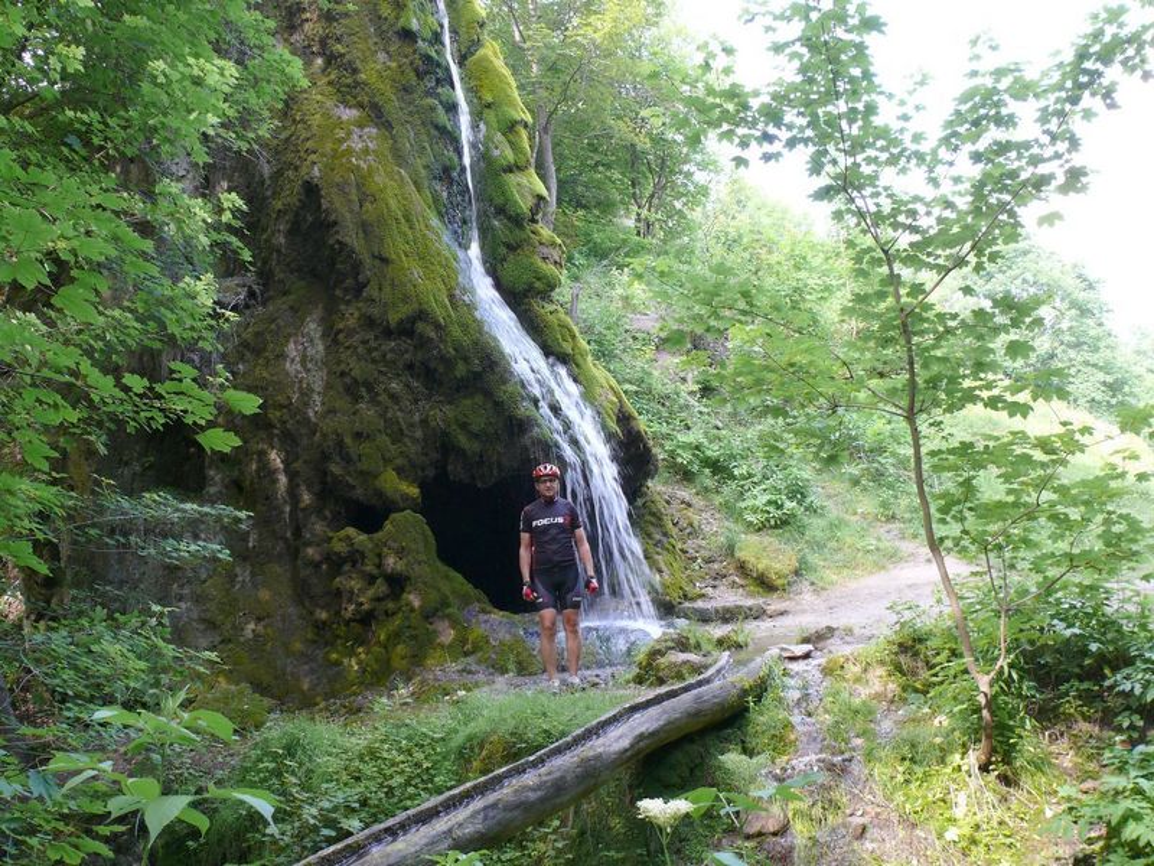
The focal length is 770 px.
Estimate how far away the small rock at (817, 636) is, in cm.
729.7
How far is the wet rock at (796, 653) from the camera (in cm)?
643.8
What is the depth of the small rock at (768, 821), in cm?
416.0
